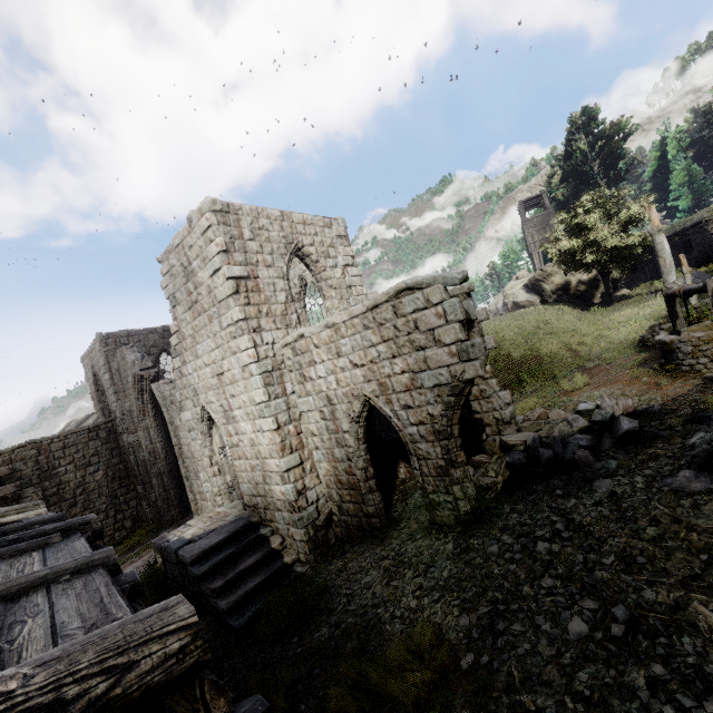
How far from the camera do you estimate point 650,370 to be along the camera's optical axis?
33.9ft

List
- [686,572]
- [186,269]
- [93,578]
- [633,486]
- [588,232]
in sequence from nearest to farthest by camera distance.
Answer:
[93,578], [686,572], [633,486], [186,269], [588,232]

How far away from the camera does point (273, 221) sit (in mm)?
12062

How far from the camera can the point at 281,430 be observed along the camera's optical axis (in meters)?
10.5

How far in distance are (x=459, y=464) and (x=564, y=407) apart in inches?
211

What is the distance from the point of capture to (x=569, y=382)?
40.3 feet

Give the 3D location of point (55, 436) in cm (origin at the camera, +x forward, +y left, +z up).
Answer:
(1784, 1508, -399)

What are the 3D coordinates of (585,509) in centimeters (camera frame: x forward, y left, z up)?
(654, -420, -281)

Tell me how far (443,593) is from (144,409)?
54.6ft

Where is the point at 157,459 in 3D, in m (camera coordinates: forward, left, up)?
(17.83, 9.94, -5.15)

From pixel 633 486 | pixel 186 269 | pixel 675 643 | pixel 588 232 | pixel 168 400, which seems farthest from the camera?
pixel 588 232

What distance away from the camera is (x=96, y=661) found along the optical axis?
1.81m

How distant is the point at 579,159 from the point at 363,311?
44088mm

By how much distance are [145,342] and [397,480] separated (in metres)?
16.4

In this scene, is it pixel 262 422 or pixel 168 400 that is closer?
pixel 262 422

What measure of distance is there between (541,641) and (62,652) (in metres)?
5.39

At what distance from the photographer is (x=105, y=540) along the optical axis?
1833 centimetres

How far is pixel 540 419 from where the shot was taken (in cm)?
977

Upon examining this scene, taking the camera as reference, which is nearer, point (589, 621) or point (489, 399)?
point (589, 621)

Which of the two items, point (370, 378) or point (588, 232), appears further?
point (588, 232)

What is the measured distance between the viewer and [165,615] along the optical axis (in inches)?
82.1

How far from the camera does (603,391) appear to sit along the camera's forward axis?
422 inches

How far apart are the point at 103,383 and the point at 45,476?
520 cm
